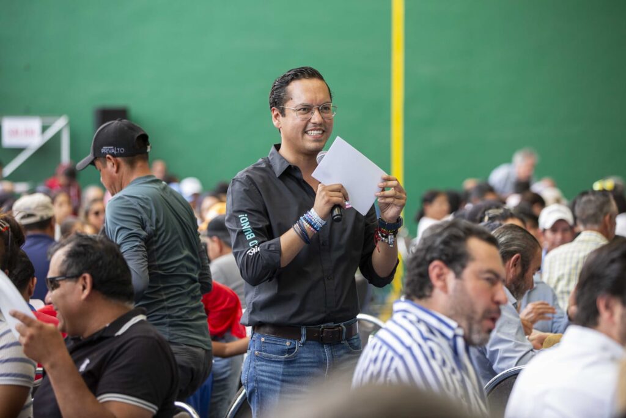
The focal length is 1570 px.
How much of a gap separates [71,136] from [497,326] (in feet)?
64.3

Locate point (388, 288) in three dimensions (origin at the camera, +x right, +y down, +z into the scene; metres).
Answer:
(1.03, 1.09, 21.45)

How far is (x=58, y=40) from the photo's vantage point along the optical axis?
2484cm

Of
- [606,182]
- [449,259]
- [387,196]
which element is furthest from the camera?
[606,182]

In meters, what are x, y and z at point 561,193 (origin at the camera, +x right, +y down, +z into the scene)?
(4.04, -0.26, 25.50)

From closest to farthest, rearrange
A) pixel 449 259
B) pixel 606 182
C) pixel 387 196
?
1. pixel 449 259
2. pixel 387 196
3. pixel 606 182

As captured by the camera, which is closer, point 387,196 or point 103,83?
point 387,196

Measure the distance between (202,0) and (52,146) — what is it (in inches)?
130

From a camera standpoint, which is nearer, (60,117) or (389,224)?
(389,224)

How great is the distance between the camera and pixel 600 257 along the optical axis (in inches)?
154

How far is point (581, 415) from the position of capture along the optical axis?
3336 mm

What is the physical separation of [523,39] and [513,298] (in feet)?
62.7

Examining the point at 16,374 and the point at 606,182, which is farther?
the point at 606,182

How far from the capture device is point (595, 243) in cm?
947

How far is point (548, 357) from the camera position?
3.61 meters

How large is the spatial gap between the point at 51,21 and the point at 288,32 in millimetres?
3763

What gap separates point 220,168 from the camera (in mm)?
25375

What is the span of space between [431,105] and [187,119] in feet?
12.9

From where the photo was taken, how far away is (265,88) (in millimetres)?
25187

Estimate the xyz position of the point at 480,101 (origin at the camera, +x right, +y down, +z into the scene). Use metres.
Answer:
(2.69, -1.73, 25.25)

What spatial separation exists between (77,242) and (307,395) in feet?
3.13

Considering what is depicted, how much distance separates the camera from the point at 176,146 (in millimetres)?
25281

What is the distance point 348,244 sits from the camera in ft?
17.9
